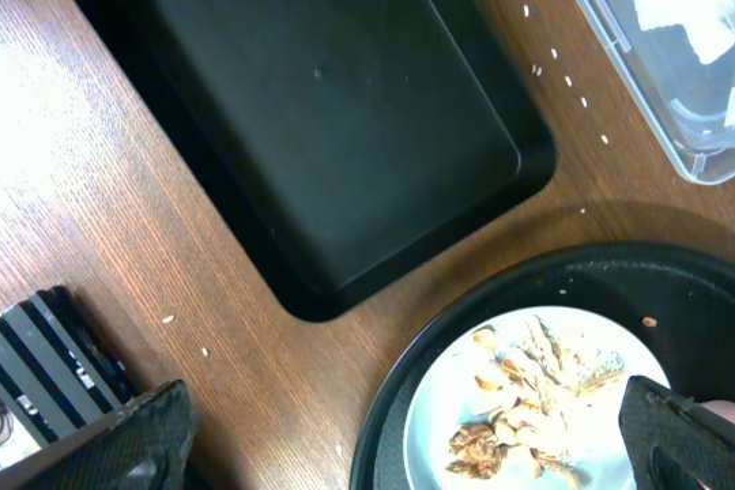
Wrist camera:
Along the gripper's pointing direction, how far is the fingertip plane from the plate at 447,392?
About 15.5 cm.
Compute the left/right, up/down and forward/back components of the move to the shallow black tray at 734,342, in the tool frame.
It's 23.4 cm right, 12.9 cm down and 18.3 cm forward.
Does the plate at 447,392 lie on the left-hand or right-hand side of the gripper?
That's right.
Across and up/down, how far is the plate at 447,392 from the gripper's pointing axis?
The in-plane displacement from the gripper axis to the plate at 447,392 amounts to 2.5 cm right and 14.9 cm down.
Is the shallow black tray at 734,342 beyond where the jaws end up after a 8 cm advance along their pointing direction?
Yes
